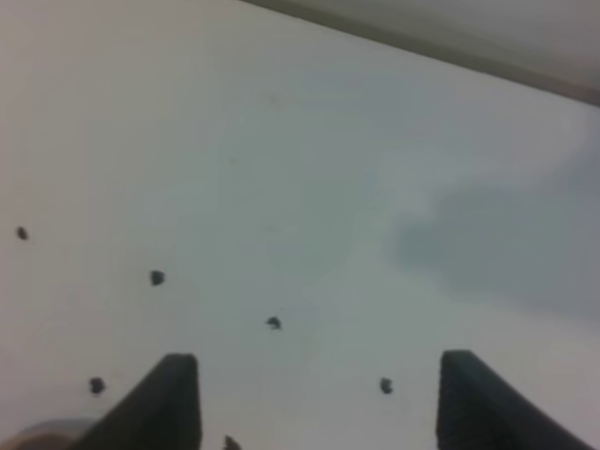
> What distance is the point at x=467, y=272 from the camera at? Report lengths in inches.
13.6 inches
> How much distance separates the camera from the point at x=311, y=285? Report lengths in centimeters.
35.0 centimeters
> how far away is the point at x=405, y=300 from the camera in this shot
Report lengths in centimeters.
34.4 centimeters
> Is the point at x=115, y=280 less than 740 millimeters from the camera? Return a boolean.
true
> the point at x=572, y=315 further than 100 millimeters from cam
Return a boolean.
true
